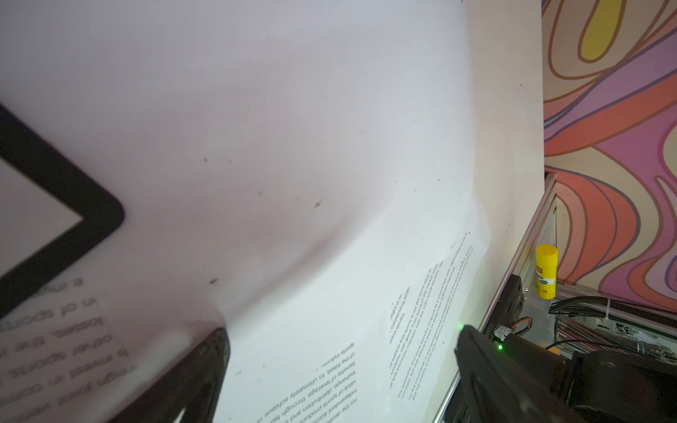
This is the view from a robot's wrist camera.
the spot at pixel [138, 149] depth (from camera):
72 mm
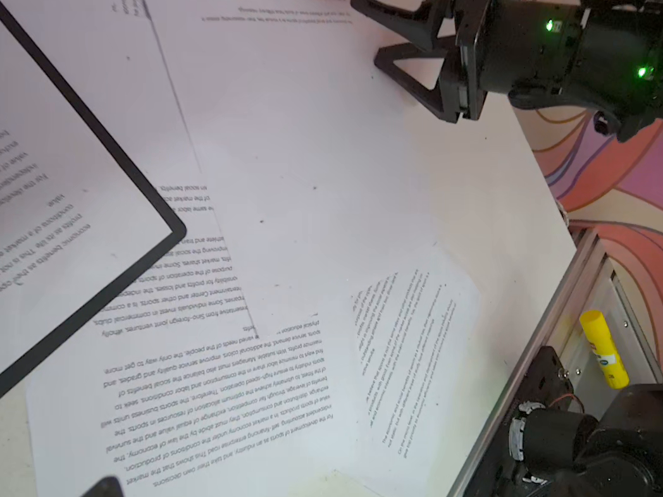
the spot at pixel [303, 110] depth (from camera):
333 mm
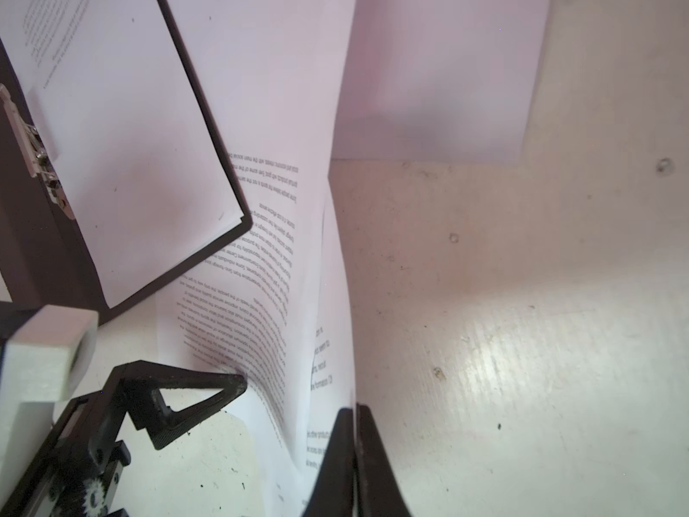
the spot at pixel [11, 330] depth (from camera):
130 mm
